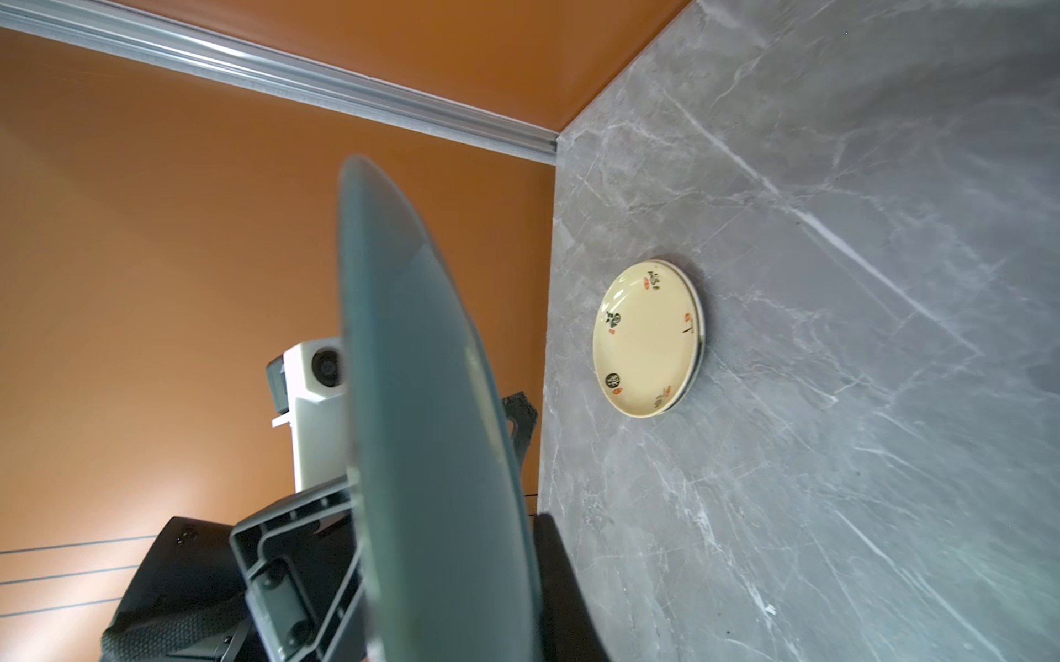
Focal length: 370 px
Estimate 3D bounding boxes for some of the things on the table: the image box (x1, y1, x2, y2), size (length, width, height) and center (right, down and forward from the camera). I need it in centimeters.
1. cream patterned plate: [593, 260, 704, 418], [14.6, 14.1, 2.0], [12.4, 0.7, 40.3] cm

